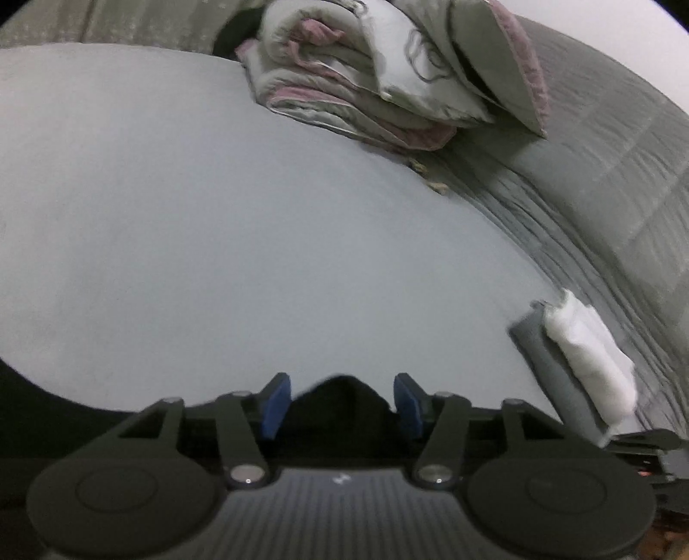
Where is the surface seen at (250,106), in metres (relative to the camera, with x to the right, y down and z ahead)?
(-0.167, -0.353, 0.489)

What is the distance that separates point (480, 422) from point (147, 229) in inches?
8.61

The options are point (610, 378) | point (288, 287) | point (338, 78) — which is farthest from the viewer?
point (338, 78)

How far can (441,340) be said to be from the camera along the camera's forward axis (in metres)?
0.269

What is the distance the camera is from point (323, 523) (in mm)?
47

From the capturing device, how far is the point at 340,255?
281mm

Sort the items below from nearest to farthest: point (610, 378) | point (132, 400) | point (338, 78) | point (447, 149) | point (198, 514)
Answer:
point (198, 514), point (132, 400), point (610, 378), point (338, 78), point (447, 149)

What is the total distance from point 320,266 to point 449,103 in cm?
54.2

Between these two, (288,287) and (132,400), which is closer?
(132,400)

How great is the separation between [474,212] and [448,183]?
0.118 metres

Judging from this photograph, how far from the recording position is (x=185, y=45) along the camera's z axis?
1.229 meters

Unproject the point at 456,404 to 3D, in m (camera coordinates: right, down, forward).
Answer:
(0.036, 0.033, 0.096)

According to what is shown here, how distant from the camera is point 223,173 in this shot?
0.928ft

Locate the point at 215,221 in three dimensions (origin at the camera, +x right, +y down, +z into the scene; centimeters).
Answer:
(-9.7, -6.2, 22.8)

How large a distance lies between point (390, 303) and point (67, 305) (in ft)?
0.768

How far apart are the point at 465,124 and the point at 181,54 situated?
0.843 meters

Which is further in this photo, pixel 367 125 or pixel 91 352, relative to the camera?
pixel 367 125

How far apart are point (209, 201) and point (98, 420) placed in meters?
0.196

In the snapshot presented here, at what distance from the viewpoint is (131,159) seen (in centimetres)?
22.7

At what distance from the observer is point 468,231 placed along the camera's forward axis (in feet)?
1.707

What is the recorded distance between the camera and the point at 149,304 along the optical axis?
15.4 centimetres

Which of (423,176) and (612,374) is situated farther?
(423,176)

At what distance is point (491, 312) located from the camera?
0.358 metres
